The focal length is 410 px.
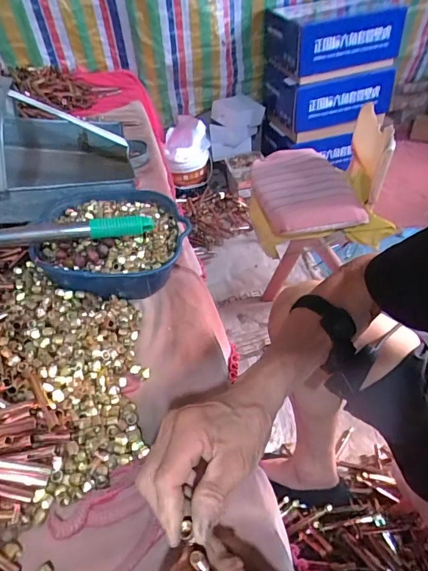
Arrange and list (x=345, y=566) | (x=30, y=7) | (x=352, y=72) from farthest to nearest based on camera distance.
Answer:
1. (x=352, y=72)
2. (x=30, y=7)
3. (x=345, y=566)

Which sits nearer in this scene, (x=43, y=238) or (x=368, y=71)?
(x=43, y=238)

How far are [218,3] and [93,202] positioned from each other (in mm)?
1327

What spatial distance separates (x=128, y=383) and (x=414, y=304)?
34.6 cm

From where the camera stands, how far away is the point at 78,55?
1.499m

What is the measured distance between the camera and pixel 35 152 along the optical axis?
92.4 centimetres

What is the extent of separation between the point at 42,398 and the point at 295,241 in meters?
0.790

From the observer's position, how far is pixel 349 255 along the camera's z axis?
1374mm

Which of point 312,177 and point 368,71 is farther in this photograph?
point 368,71

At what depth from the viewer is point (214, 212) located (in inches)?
63.93

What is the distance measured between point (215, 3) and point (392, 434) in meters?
1.654

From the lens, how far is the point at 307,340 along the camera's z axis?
0.412 metres

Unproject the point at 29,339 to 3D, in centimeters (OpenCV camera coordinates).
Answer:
(-23.6, 6.9, 52.3)

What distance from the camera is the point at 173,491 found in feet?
0.978

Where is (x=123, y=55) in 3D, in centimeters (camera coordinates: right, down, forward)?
(-34.9, -88.3, 154.8)

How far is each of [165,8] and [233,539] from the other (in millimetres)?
1689

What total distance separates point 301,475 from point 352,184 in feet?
2.539

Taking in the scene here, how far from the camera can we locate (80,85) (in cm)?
132.8

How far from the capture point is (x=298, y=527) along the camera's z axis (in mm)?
739

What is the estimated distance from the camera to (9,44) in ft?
4.348

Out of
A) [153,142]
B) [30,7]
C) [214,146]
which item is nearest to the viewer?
[153,142]

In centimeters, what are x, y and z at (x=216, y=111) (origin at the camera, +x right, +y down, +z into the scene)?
(1.2, -72.9, 170.3)

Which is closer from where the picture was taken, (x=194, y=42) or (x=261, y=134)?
(x=194, y=42)
